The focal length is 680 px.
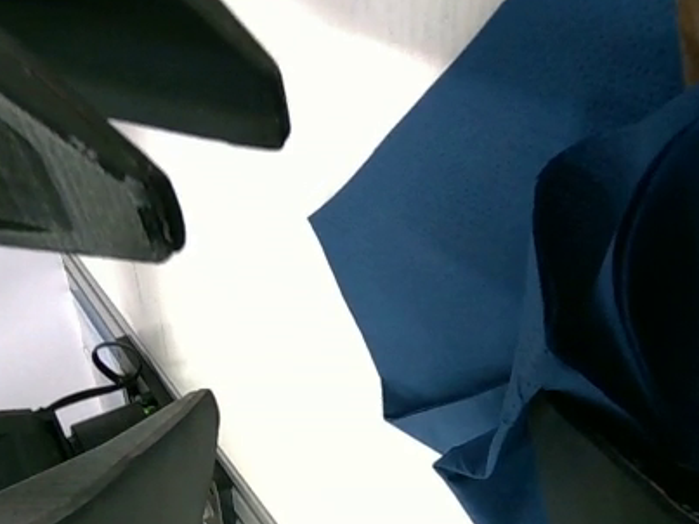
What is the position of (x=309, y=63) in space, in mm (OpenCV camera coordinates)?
(-12, -60, 213)

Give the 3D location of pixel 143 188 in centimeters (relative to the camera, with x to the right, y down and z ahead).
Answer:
(-2.7, -1.0, 9.1)

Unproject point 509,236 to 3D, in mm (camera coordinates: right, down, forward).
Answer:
(37, -6, 156)

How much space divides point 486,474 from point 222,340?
223 mm

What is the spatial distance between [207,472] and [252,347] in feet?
0.60

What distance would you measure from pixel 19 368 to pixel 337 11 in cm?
70.5

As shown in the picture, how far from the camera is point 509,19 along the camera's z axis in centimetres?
14.0

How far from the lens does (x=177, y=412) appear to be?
0.417 feet

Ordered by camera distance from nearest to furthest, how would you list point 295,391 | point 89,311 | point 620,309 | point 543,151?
point 620,309
point 543,151
point 295,391
point 89,311

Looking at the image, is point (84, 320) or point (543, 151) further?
point (84, 320)

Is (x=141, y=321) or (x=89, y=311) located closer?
(x=141, y=321)

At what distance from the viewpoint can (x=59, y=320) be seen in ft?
2.53

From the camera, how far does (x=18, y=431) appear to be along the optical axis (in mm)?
433

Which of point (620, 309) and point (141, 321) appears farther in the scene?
point (141, 321)

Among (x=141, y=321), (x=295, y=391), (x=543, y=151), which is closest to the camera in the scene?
(x=543, y=151)

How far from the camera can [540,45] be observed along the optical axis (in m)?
0.14

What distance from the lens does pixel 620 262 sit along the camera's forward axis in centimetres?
11.3

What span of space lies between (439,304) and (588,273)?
66mm

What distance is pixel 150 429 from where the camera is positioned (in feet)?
0.38

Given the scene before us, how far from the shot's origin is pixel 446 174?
0.551ft

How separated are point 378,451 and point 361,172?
11.0 centimetres

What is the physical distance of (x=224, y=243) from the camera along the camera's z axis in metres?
0.31

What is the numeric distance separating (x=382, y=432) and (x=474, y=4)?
0.489 ft
